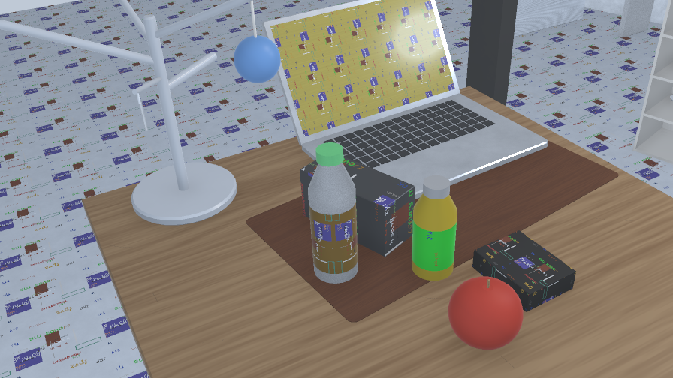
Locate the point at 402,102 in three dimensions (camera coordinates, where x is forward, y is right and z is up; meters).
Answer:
(1.120, 0.113, 0.150)

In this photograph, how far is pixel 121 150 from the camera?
2.837 meters

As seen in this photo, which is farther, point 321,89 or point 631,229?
point 321,89

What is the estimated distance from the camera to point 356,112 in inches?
42.61

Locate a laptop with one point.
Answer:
(388,93)

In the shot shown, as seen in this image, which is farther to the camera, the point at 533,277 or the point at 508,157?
the point at 508,157

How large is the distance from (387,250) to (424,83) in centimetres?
43.0

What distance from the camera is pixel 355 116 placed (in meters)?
1.082

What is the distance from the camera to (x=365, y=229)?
81.5 cm

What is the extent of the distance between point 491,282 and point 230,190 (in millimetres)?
419

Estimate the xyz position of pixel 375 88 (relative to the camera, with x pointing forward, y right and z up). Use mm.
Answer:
(1098, 65, 169)

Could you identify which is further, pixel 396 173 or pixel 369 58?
pixel 369 58

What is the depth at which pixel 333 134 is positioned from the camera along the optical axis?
3.484ft

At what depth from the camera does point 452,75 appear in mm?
1167

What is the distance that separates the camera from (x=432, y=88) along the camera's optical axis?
114.7cm

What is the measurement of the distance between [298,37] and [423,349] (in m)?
0.564

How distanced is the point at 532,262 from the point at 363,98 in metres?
0.449

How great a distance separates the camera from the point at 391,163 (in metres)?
0.979

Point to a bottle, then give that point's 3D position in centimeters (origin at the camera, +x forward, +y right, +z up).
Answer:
[434,230], at (73.3, 11.0, -4.7)

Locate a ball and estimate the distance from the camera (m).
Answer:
(257, 59), 0.764 m
